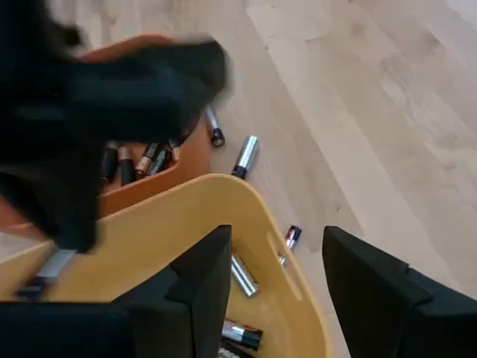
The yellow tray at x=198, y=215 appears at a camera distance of 23.9 cm.
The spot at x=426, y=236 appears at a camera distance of 25.3 cm.
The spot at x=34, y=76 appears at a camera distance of 10.2 cm.
